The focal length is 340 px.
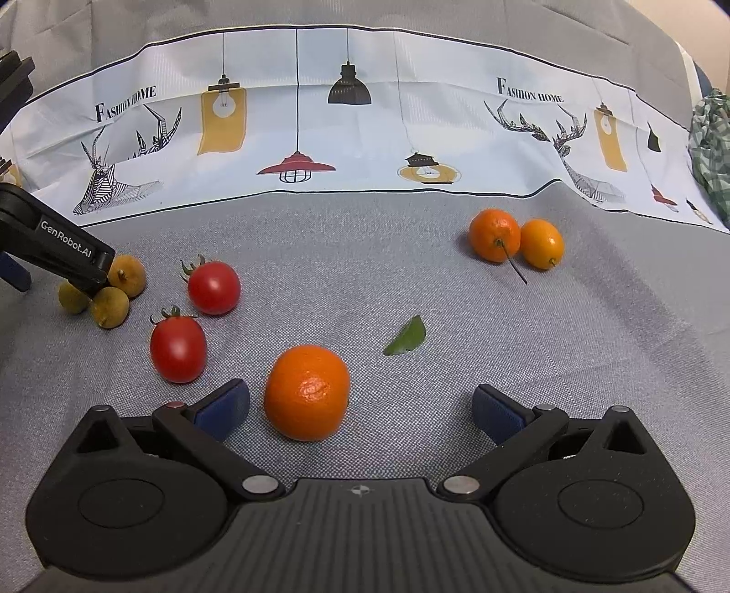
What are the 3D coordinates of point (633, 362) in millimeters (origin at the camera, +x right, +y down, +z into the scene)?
(170, 35, 162)

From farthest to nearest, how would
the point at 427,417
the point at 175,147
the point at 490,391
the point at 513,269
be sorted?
the point at 175,147 → the point at 513,269 → the point at 427,417 → the point at 490,391

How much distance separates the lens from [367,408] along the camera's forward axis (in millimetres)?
145

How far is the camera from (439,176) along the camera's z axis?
1.086 feet

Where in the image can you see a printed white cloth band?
(365, 146)

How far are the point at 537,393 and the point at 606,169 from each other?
0.480 m

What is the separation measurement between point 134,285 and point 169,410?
15.0cm

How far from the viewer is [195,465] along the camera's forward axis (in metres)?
0.065

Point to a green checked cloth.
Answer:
[712, 155]

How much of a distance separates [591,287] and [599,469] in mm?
207

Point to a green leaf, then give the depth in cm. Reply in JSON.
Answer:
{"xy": [406, 342], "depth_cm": 17.5}

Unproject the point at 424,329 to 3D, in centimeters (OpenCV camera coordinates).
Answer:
(3.4, 1.3, 18.2)

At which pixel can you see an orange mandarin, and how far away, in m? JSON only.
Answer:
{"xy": [307, 392], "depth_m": 0.120}

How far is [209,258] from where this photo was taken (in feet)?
0.732

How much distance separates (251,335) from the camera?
175mm

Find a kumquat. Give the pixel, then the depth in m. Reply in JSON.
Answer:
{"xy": [542, 244], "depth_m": 0.224}

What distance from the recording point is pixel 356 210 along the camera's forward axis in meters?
0.274

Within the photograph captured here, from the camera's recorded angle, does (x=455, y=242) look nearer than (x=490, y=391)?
No

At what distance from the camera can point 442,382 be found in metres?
0.157

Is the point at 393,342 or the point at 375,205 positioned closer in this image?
the point at 393,342

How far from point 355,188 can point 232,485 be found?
288 millimetres

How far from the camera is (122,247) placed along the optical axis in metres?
0.235
